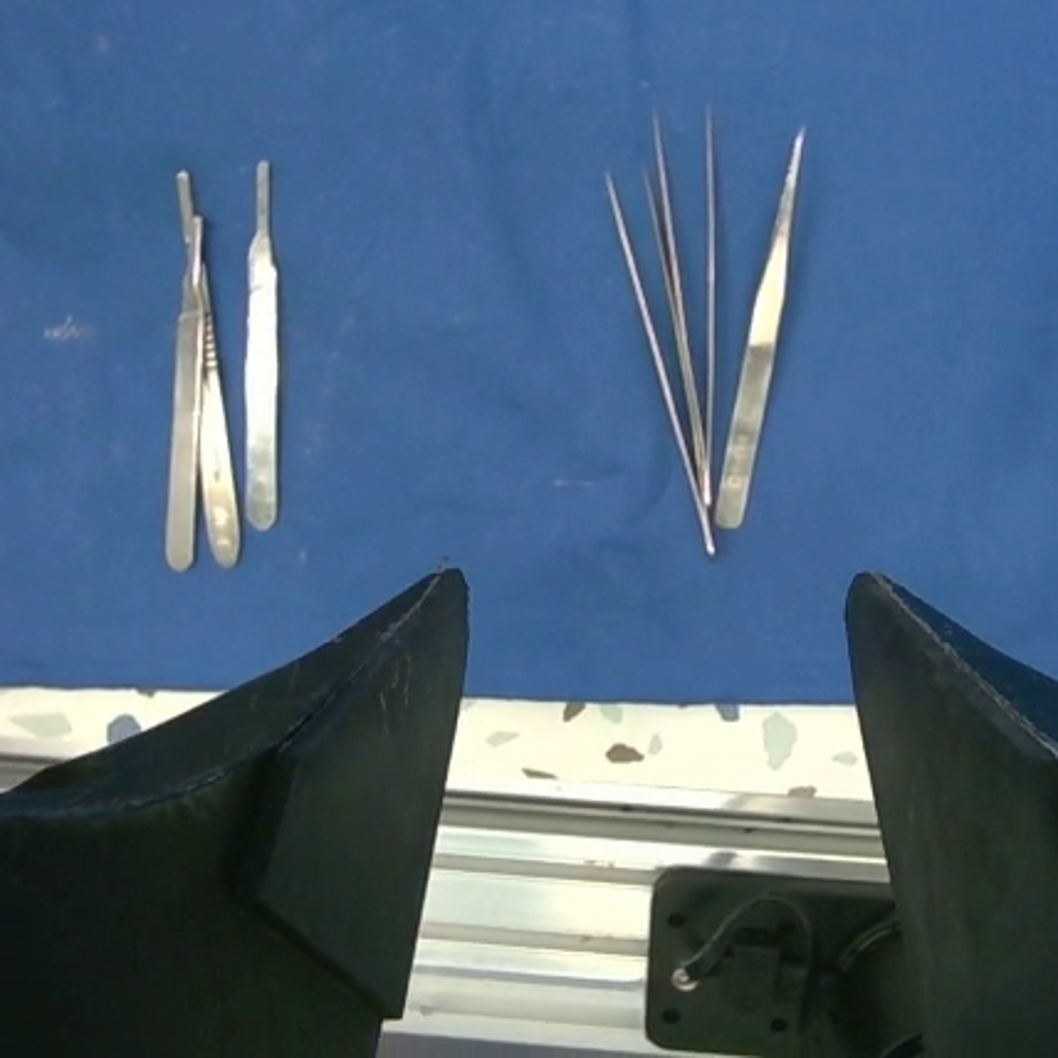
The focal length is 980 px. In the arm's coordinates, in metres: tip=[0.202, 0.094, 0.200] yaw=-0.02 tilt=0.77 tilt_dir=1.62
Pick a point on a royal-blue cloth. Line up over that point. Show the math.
Royal-blue cloth: pixel (438, 50)
Spot straight below the gripper: (695, 473)
Gap right in the image ≈ -0.084 m
Gap up in the image ≈ 0.137 m
Image right, in the arm's axes = (cos(yaw), sin(yaw)) = (cos(-0.02), sin(-0.02)) = (1.000, -0.020)
Image up, in the arm's axes = (-sin(yaw), cos(yaw)) = (0.020, 1.000)
Move = gap right × image right + gap up × image up = -0.084 × (1.000, -0.020) + 0.137 × (0.020, 1.000) = (-0.081, 0.139) m
Target = tip + move = (0.202, 0.094) + (-0.081, 0.139) = (0.121, 0.233) m
Distance to move = √((-0.081)² + 0.139²) = 0.161 m
Lined up already (within 0.02 m)? 0.161 ≥ 0.02, so no
